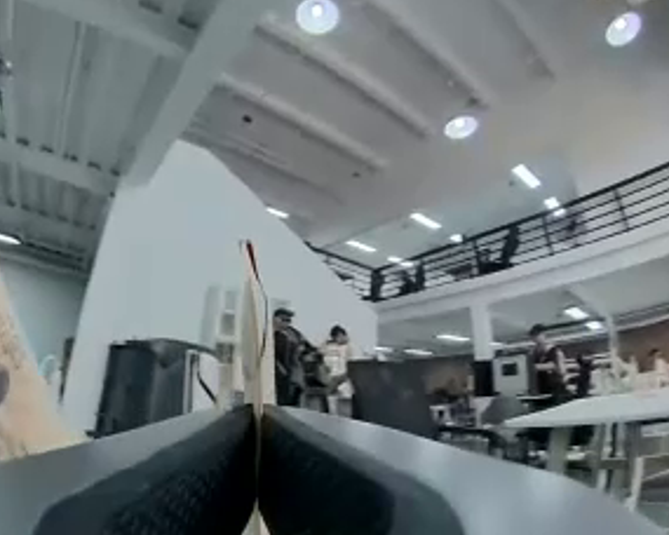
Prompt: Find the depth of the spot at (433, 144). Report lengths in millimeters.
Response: 6707

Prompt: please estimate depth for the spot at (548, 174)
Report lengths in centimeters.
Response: 539.1

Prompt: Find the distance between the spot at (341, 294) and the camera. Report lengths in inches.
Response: 197.1

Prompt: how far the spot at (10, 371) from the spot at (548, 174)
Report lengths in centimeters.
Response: 656.9

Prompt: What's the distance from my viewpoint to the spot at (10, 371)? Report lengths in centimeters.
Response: 15.6

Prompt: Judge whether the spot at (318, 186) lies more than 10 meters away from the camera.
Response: No

